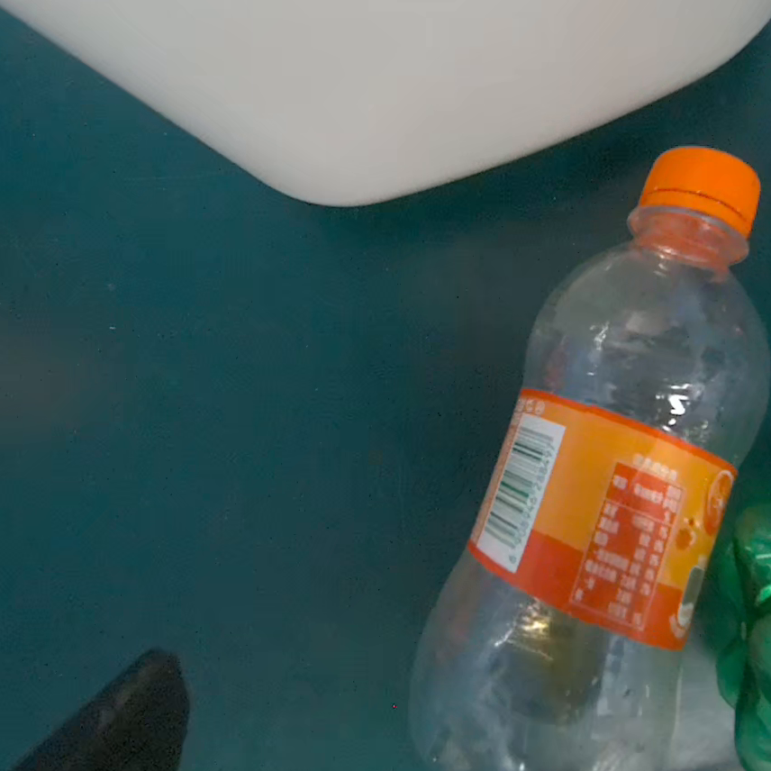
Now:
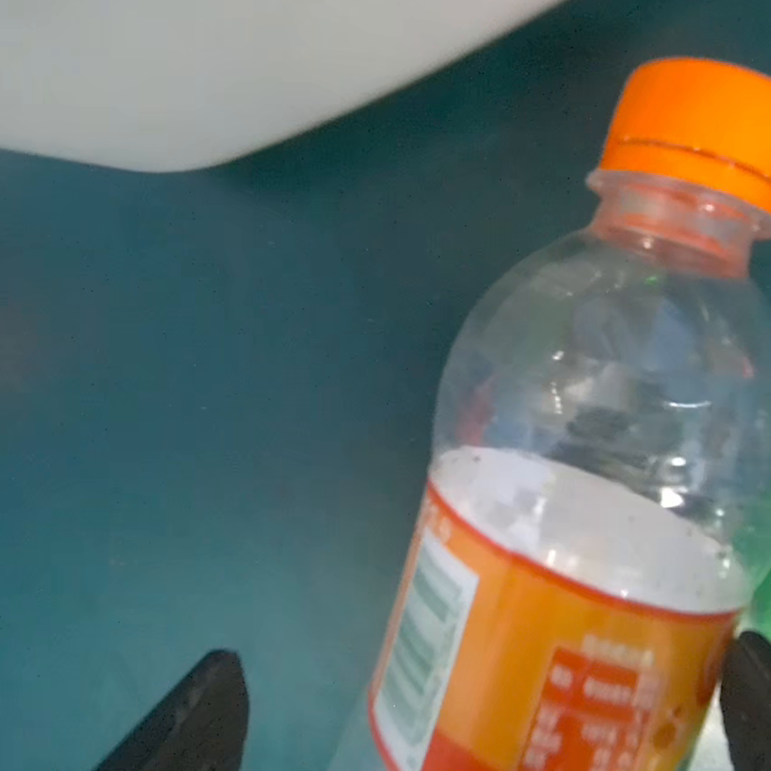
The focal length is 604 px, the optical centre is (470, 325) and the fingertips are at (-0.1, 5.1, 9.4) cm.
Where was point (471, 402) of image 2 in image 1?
[551, 355]
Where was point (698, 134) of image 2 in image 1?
[699, 184]
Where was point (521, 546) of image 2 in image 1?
[597, 404]
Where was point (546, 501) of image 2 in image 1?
[612, 381]
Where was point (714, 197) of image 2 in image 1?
[709, 220]
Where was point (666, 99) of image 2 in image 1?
[680, 164]
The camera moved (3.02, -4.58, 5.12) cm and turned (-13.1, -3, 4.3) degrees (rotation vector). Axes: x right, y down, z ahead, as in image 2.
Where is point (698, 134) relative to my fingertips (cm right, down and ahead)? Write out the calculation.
Same point in image 1: (699, 184)
Lens distortion: small
Without the rotation = (699, 184) rotated by (13.1, 3, -4.3) degrees = (741, 1)
Disparity in y = 1 − 134 = -133 px
Pixels from centre = 1 − 325 = -324 px
Depth = (focal length × move down − pixels from centre × move ahead) / disparity = (604 × (-4.58) − (-324) × 5.12) / (-133) = (-2766.32 − (-1658.88)) / (-133) = -1107.44 / (-133) = 8.3 cm
Right of the camera = (x − centre x) × depth / focal length = (698 − 470) × 8.3 / 604 = 3.1 cm
Down from the camera = (y − centre y) × depth / focal length = (134 − 325) × 8.3 / 604 = -2.6 cm
From the fingertips = (right, down, depth) − fingertips = (3.1, -2.6, 8.3) − (-0.1, 5.1, 9.4) = (3.2, -7.7, -1.1) cm
Between the fingers? no
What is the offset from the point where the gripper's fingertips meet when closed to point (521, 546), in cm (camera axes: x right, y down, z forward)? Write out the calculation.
Same point in image 1: (597, 404)
Lens distortion: small
Without the rotation = (597, 404) rotated by (13.1, 3, -4.3) degrees = (631, 254)
Disparity in y = 254 − 546 = -292 px
Pixels from centre = 254 − 325 = -71 px
Depth = (focal length × move down − pixels from centre × move ahead) / disparity = (604 × (-4.58) − (-71) × 5.12) / (-292) = (-2766.32 − (-363.52)) / (-292) = -2402.8 / (-292) = 8.2 cm
Right of the camera ≈ 0.7 cm
Down from the camera ≈ 2.8 cm
From the fingertips = (right, down, depth) − fingertips = (0.7, 2.8, 8.2) − (-0.1, 5.1, 9.4) = (0.8, -2.3, -1.2) cm
Between the fingers? no
